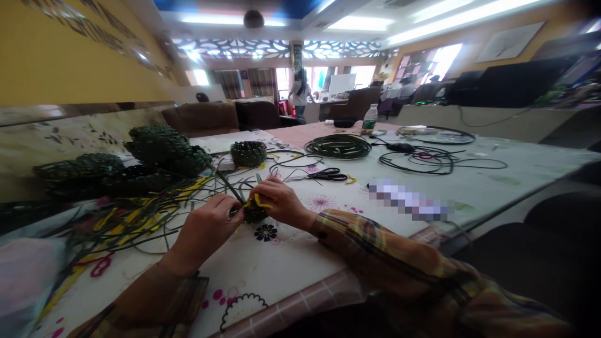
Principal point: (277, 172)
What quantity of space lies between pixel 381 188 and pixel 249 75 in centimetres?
582.7

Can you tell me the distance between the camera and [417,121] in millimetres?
1831

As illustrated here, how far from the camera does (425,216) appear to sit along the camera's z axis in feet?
1.148

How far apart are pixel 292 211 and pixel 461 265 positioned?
0.786 feet

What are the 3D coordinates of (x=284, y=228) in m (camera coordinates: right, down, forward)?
(0.015, 0.169, 0.333)

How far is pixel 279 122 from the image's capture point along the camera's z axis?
1857 mm

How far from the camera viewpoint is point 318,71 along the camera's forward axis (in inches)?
219.50

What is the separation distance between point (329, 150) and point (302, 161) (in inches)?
5.80

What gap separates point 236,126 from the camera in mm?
1693

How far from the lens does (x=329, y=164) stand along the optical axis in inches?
23.47

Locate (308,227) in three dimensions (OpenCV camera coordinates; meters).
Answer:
(0.052, 0.125, 0.247)

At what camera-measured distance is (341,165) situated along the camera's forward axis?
58.7 centimetres

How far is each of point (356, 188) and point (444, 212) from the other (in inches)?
7.51

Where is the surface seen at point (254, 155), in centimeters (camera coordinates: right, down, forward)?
(-9.2, -8.6, 56.5)

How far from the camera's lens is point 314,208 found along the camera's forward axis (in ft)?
1.249

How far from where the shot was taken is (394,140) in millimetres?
792

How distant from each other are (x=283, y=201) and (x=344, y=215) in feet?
0.437
